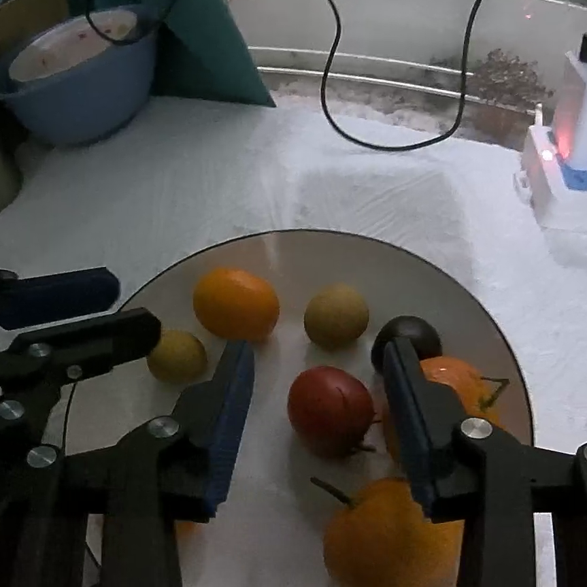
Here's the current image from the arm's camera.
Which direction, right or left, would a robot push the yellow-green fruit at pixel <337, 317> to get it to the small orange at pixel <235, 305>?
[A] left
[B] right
A

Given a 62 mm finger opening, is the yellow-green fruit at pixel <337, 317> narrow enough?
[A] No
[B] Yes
B

